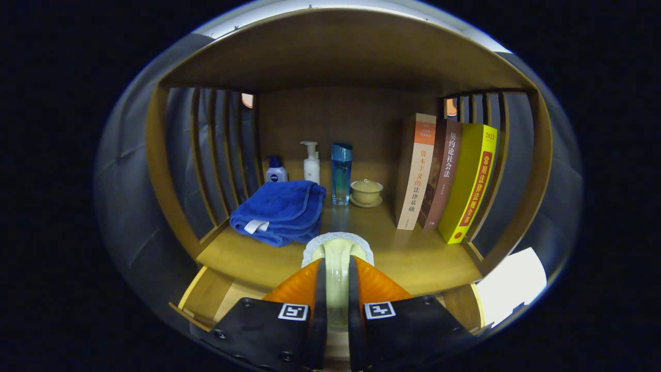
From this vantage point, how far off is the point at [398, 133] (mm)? 421 mm
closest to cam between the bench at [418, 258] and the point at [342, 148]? The bench at [418, 258]
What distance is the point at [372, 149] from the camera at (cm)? 45.1 cm
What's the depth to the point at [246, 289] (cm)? 22.4 cm
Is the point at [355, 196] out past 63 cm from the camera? No
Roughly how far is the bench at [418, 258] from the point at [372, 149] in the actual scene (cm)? 33.8 cm
